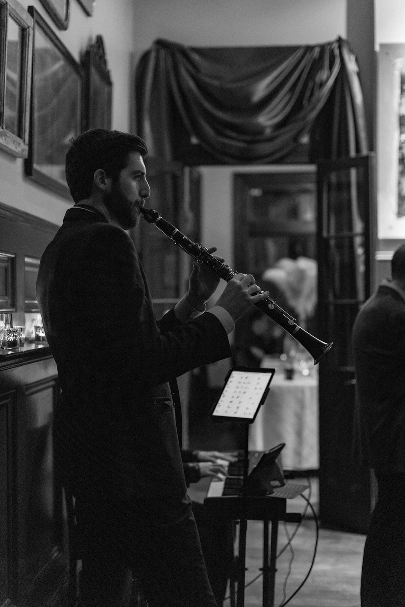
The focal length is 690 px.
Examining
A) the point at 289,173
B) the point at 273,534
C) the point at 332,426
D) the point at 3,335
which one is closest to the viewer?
the point at 3,335

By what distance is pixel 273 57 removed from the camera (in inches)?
184

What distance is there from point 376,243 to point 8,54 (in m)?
2.77

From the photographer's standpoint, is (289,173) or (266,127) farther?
(289,173)

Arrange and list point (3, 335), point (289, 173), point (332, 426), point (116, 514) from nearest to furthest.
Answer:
point (116, 514) < point (3, 335) < point (332, 426) < point (289, 173)

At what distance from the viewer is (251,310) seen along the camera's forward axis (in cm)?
765

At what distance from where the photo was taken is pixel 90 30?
364cm

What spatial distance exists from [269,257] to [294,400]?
10.7ft

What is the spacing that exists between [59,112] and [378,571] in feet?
7.45

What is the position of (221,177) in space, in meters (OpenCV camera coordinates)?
(0.23, -1.50, 8.23)

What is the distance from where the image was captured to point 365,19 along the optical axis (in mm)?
4621

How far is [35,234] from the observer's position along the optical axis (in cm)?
256

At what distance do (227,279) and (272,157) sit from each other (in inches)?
115

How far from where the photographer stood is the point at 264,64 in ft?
15.1

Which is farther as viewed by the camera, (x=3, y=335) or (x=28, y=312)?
(x=28, y=312)

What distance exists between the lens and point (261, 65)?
4.60 metres

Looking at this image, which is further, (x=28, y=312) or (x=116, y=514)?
(x=28, y=312)

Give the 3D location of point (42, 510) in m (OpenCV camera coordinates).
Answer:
(-0.59, 0.76, 2.56)

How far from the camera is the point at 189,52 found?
181 inches

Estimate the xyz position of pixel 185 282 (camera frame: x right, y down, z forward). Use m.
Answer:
(-0.12, -0.15, 5.04)

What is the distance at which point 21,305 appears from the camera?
2.38m

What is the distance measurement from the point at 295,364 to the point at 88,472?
411 centimetres

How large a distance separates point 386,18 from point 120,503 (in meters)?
3.94
